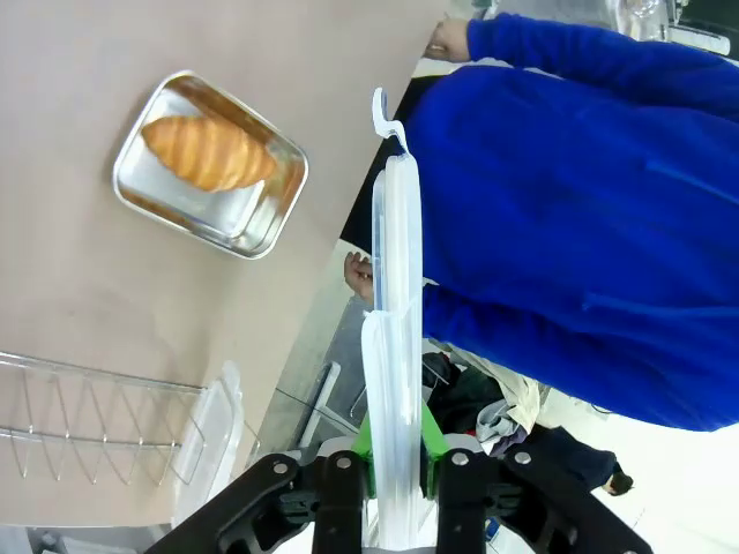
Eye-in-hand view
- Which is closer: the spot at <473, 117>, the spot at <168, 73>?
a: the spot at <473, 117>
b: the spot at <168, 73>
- b
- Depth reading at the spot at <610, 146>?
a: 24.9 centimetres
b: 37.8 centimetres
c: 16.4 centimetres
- b
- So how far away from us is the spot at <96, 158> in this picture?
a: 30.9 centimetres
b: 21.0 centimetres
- a
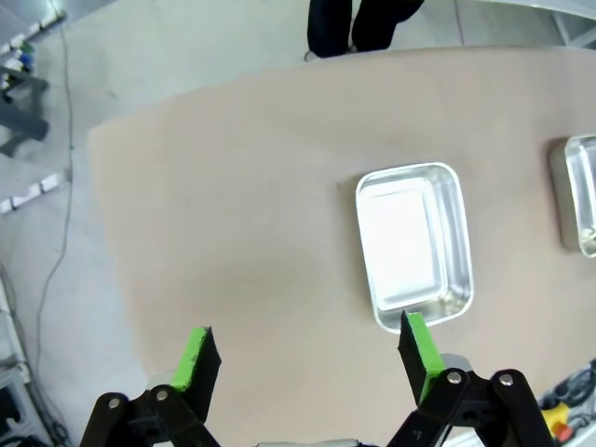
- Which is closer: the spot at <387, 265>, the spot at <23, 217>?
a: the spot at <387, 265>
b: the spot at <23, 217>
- a
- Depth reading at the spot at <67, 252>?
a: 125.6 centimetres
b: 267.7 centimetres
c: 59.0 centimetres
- a
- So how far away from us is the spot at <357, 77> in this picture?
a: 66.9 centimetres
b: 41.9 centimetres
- b
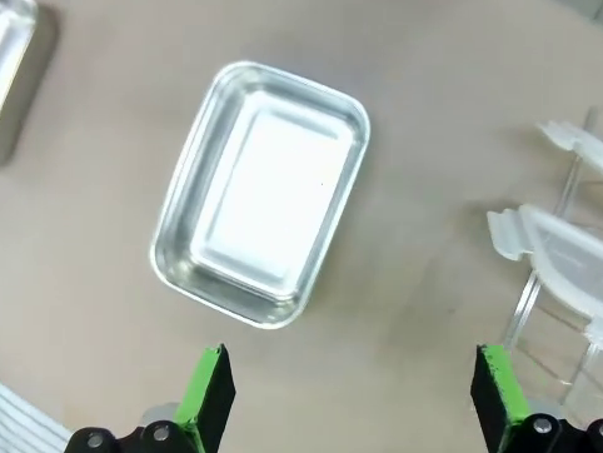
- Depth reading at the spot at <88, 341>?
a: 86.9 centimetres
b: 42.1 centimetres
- b
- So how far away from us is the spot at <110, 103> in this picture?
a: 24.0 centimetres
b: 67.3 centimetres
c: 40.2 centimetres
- c
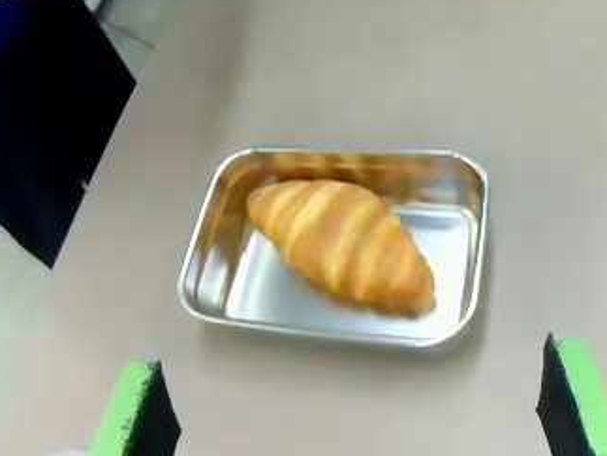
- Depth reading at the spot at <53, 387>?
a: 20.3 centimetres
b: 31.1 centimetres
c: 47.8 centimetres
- c
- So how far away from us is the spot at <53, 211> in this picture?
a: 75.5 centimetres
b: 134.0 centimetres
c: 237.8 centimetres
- a
